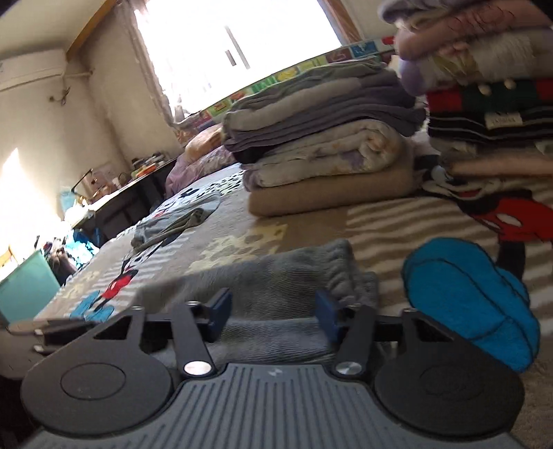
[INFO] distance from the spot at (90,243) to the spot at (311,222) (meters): 1.58
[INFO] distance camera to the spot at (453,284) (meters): 0.14
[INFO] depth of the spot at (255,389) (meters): 0.05
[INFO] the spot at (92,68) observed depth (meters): 1.68
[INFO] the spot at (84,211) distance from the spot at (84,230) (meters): 0.12
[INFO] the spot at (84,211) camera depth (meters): 1.32
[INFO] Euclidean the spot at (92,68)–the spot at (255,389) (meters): 2.95
